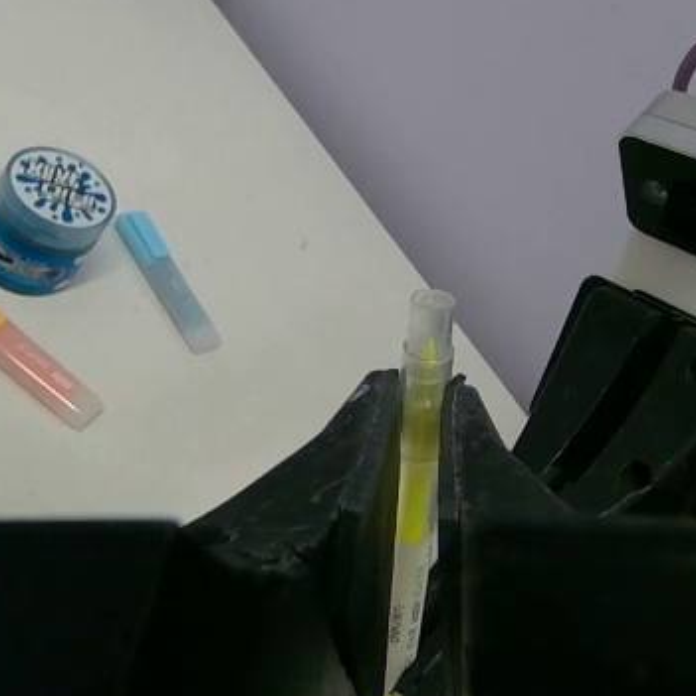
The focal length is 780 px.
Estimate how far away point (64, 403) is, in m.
0.450
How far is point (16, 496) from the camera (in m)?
0.412
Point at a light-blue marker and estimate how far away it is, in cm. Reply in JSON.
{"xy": [137, 231], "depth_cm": 55.3}
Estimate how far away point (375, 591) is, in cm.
8.5
